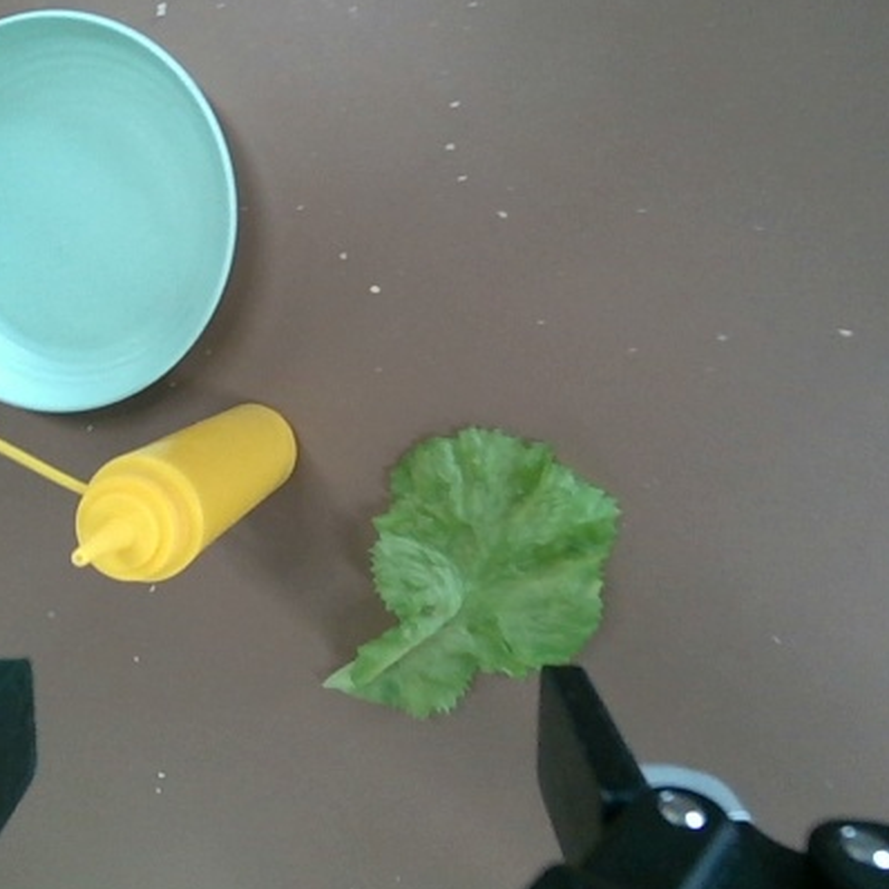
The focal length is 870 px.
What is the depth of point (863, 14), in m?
0.370
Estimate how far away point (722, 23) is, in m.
0.382
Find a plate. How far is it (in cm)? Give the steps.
Pixel: (61, 188)
Opposite edges: (56, 12), (56, 409)
Apparent size = 409 − 12 = 397 px
Real size ≈ 19.6 cm
Depth = focal length × real size / apparent size = 870 × 19.6 / 397 = 43.0 cm
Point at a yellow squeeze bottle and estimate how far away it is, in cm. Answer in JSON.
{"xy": [159, 501], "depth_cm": 30.0}
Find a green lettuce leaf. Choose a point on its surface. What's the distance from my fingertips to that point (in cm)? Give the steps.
Where the fingertips would meet: at (295, 685), depth ≈ 16.4 cm
Green lettuce leaf: at (492, 546), depth ≈ 41.5 cm
Forward = object depth − fingertip depth = 41.5 − 16.4 = 25.1 cm
Right of the fingertips ≈ 7.8 cm
Down from the fingertips ≈ 2.5 cm
Straight-line distance = √(forward² + right² + down²) = √(25.1² + 7.8² + 2.5²) = 26.4 cm
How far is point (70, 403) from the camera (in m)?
0.439
